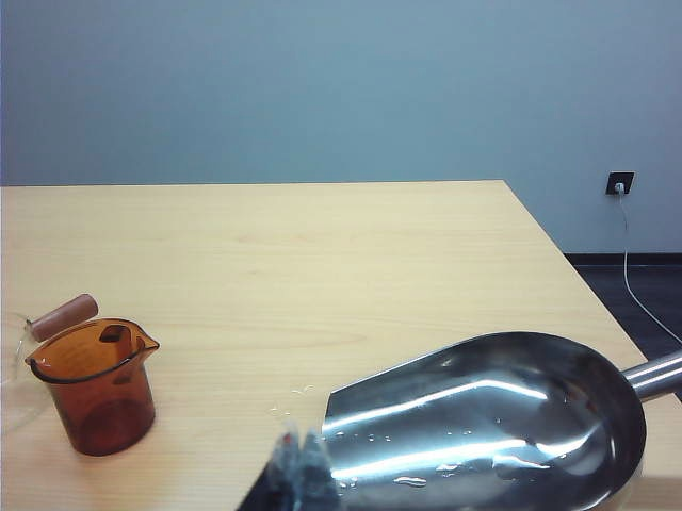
**Question:** How far ahead, along the approach direction, is the steel scoop at [480, 427] from the gripper fingers? Tell me briefly.
**Answer:** Close to 4.8 inches.

**Question:** What lateral correction lines the TCP up with the steel scoop at [480, 427]? Answer in a sentence.
**Answer:** My estimate is 3.2 inches right.

